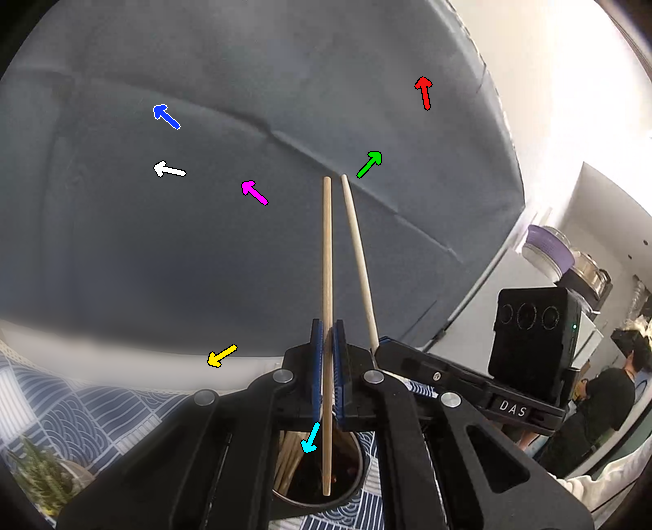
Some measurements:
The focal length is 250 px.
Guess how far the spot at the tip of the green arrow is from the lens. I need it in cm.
26.2

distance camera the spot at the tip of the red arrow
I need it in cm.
22.0

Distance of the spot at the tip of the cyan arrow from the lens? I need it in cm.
17.7

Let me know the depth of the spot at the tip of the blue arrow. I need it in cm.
13.3

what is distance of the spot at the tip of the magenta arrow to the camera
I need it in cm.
21.3

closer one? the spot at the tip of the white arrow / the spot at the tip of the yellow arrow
spot at the tip of the white arrow

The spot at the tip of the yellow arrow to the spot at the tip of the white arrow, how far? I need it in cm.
29.2

